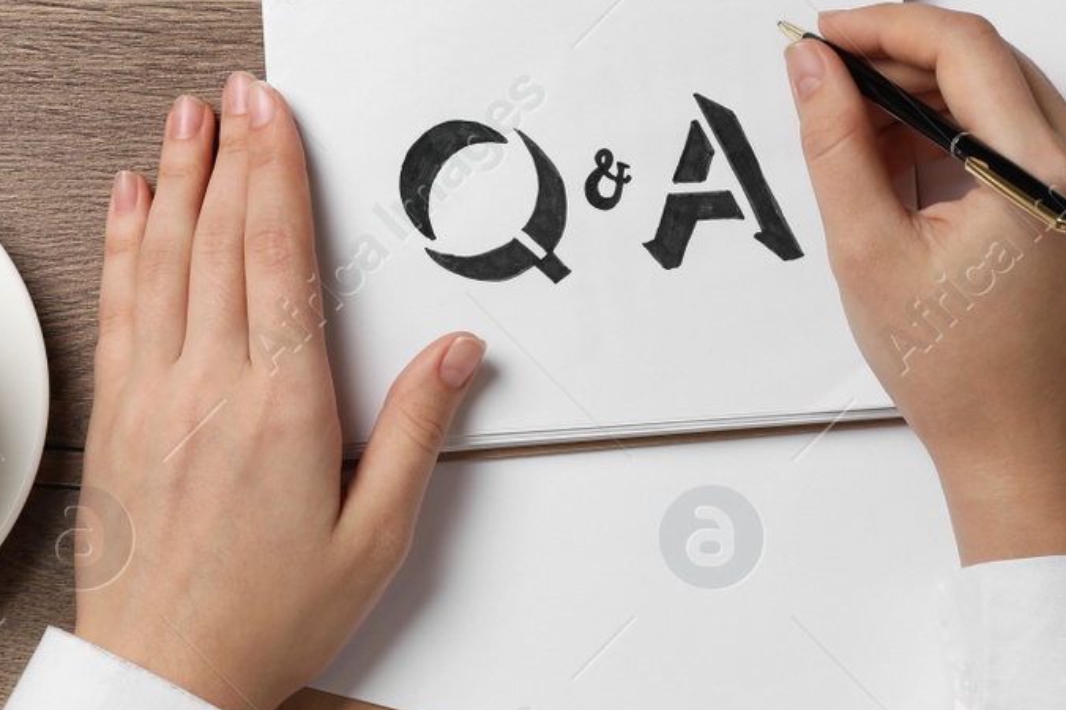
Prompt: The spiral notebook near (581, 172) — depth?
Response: Roughly 55.8 cm from the viewpoint.

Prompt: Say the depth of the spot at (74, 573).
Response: I'd say 55.6 cm.

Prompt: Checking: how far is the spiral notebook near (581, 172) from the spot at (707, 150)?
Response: I'd say 3.7 cm.

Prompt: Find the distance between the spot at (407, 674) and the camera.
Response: Looks like 55.3 cm.

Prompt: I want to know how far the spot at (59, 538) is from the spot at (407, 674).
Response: I get 10.6 cm.

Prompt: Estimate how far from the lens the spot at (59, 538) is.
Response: It's roughly 55.8 cm from the lens.

